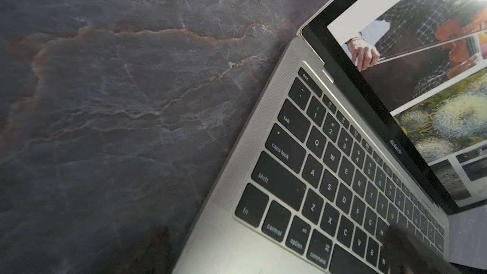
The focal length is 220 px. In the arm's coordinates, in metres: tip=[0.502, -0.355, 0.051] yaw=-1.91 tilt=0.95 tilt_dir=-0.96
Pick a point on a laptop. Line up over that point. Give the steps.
Laptop: pixel (243, 270)
Going straight down, the gripper lands at: (240, 227)
Gap right in the picture ≈ 0.002 m
Gap up in the picture ≈ -0.018 m
Picture right, in the arm's axes = (cos(yaw), sin(yaw)) = (cos(-1.91), sin(-1.91)) = (-0.333, -0.943)
Picture up, in the arm's axes = (-sin(yaw), cos(yaw)) = (0.943, -0.333)
Move = gap right · picture right + gap up · picture up = 0.002 · (-0.333, -0.943) + (-0.018) · (0.943, -0.333) = (-0.018, 0.004) m
Goal = tip + move = (0.502, -0.355) + (-0.018, 0.004) = (0.484, -0.351) m
Distance to move = √((-0.018)² + 0.004²) = 0.018 m
Lined up before moving (within 0.02 m)? 0.018 < 0.02, so yes
